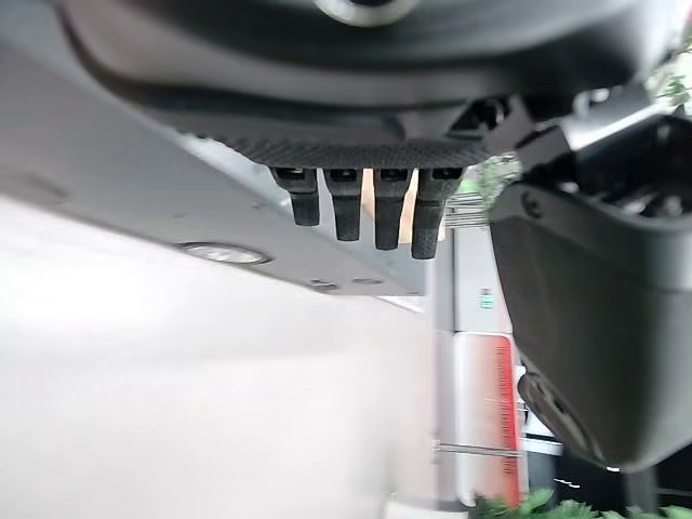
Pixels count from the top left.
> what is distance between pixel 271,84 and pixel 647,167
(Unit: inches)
about 2.5 inches
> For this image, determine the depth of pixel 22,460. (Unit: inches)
about 18.8 inches
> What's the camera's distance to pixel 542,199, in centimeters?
about 6.3 centimeters
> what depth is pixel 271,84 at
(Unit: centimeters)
about 5.3 centimeters
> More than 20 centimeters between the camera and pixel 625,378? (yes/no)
no
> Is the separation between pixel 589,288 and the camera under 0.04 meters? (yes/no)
no
